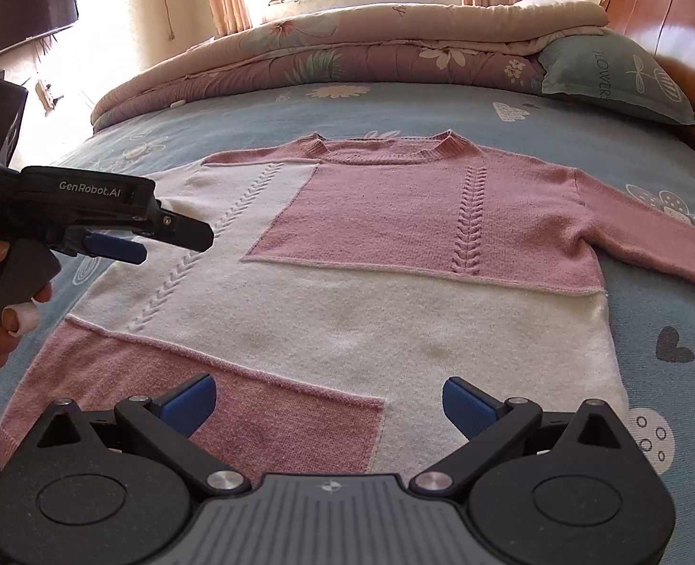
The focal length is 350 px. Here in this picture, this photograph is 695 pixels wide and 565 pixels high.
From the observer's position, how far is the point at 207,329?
0.225 m

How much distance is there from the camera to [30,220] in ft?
0.444

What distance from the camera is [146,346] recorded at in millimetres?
219

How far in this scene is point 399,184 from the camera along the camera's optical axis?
0.350 m

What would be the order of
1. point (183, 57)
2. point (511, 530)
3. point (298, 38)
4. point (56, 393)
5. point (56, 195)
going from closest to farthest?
point (511, 530)
point (56, 195)
point (56, 393)
point (298, 38)
point (183, 57)

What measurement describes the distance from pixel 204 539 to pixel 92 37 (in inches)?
97.83

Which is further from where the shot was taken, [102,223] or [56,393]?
[56,393]

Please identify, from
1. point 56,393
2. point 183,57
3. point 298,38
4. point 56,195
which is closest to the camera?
point 56,195

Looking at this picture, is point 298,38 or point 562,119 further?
point 298,38

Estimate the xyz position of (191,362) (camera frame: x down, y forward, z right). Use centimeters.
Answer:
(5.1, 20.7, -10.0)

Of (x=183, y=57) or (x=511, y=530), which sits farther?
(x=183, y=57)

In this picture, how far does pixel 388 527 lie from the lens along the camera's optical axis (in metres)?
0.044

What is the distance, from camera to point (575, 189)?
12.54 inches

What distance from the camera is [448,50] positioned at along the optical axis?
0.743 meters

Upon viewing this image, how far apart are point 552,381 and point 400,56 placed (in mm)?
876

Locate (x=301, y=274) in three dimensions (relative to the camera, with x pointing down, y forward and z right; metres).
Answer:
(-0.006, 0.260, -0.034)

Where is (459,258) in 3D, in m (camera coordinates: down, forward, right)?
(-0.018, 0.253, 0.083)

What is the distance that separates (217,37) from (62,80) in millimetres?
1317

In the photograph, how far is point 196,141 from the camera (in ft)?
1.921

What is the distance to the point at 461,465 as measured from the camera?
6.0 cm

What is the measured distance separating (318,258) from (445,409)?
16.9cm

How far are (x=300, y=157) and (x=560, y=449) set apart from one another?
43.8cm

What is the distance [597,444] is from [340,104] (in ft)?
2.315
